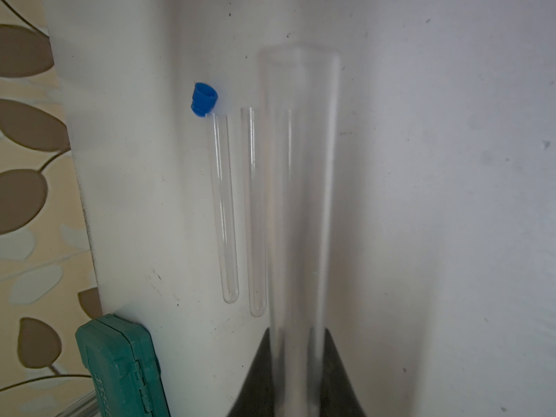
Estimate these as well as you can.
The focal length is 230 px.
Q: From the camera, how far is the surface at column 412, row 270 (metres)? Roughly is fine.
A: 0.12
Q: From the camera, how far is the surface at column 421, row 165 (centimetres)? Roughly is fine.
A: 10
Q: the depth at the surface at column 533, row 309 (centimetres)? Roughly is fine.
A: 9
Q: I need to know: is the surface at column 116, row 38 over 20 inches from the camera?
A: nope
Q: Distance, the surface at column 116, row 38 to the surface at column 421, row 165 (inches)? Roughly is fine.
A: 13
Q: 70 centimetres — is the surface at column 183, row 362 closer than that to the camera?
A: yep
